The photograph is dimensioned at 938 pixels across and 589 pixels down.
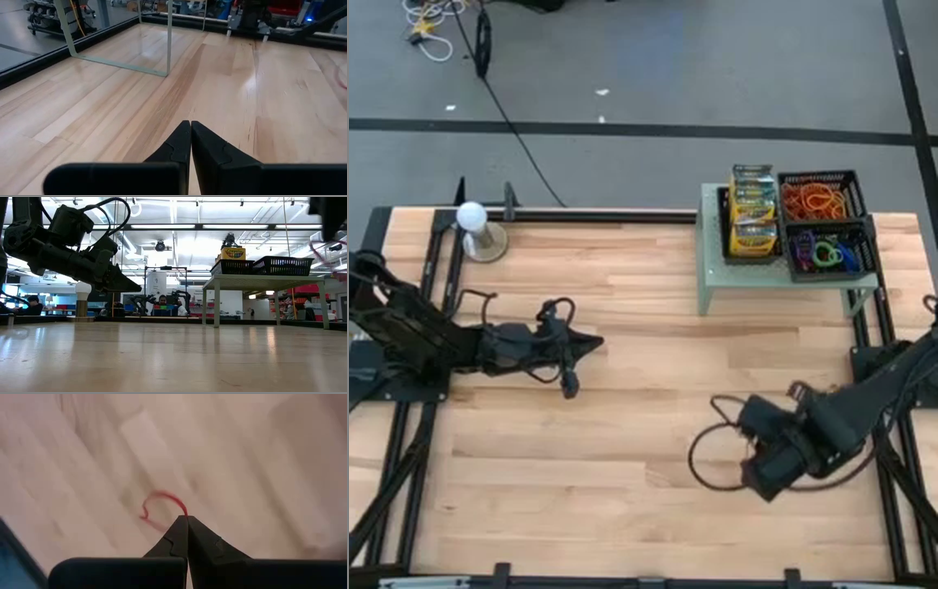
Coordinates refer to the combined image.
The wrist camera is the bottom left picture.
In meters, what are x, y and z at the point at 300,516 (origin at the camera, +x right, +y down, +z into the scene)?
(0.182, 0.034, 0.246)

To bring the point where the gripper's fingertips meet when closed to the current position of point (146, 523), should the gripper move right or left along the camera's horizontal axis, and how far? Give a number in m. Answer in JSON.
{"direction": "left", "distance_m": 0.045}

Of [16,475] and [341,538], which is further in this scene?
[341,538]

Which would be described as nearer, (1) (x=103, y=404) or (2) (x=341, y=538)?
(1) (x=103, y=404)

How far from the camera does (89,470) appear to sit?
0.232 metres

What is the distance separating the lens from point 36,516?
0.237 m

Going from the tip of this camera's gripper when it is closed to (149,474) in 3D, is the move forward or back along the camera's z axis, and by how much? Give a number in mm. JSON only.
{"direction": "forward", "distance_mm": 125}

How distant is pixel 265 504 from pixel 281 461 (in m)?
0.062

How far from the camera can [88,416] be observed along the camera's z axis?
22.3 centimetres

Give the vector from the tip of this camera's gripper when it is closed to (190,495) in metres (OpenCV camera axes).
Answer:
(0.016, -0.015, 0.130)

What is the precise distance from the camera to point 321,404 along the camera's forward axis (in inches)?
8.95

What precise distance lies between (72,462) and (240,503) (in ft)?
0.769

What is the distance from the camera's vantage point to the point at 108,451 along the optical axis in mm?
229

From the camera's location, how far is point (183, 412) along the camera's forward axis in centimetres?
22.5

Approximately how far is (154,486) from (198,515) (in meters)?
0.073

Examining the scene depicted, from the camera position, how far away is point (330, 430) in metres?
0.232

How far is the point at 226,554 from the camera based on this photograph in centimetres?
6.1

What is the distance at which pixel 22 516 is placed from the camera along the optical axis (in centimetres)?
23.7

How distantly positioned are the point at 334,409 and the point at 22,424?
40.6cm

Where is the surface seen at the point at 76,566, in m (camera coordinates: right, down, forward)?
(-0.019, 0.015, 0.034)

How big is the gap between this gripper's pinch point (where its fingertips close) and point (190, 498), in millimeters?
132

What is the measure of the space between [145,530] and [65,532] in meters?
0.112

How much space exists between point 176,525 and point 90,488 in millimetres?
185

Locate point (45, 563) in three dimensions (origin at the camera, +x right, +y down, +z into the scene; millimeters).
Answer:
(-179, 101, 246)
